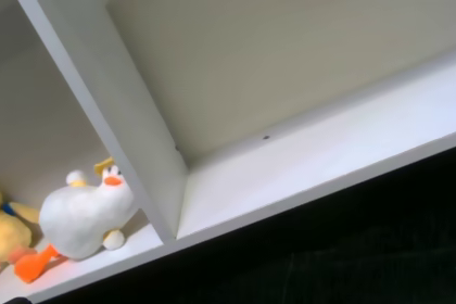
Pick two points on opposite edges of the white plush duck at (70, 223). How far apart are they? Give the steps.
Real size ~ 7.3 cm
Edge pixels: (57, 190), (83, 257)
Size in the image = sqrt((83 - 57)**2 + (257 - 190)**2) = 72 px
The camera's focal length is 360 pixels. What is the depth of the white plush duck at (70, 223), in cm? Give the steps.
Distance = focal length * real size / size in the image = 360 * 7.3 / 72 = 36.5 cm
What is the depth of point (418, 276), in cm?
28.8
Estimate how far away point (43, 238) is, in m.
0.472
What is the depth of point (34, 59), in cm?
40.9
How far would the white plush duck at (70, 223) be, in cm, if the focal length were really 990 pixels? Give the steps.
Distance = focal length * real size / size in the image = 990 * 7.3 / 72 = 100.4 cm
